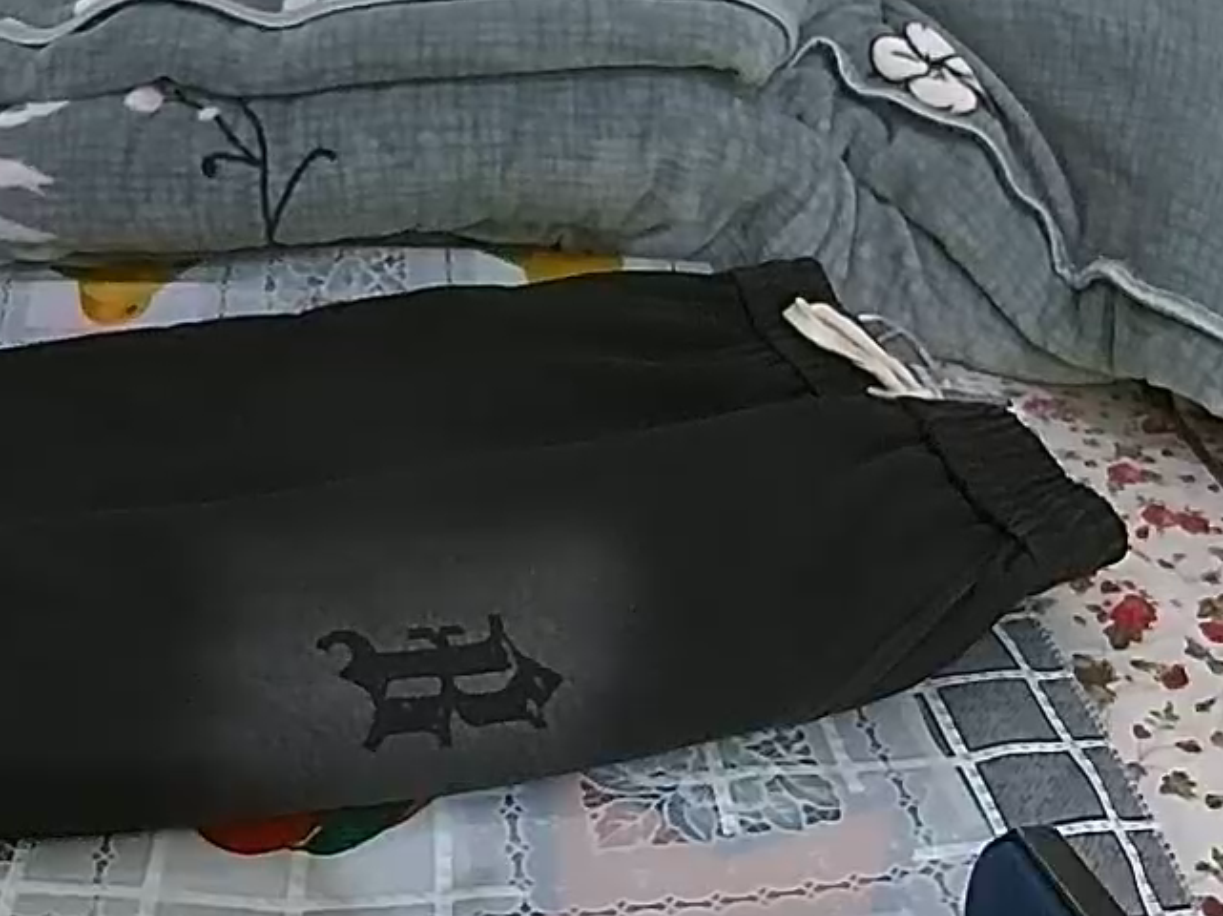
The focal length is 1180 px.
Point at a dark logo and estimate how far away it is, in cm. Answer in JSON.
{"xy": [428, 687], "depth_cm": 36.3}
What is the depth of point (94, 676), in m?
0.362
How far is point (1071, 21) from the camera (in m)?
0.563
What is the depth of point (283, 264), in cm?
63.3
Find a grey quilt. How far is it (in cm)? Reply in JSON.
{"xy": [1075, 109], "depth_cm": 55.8}
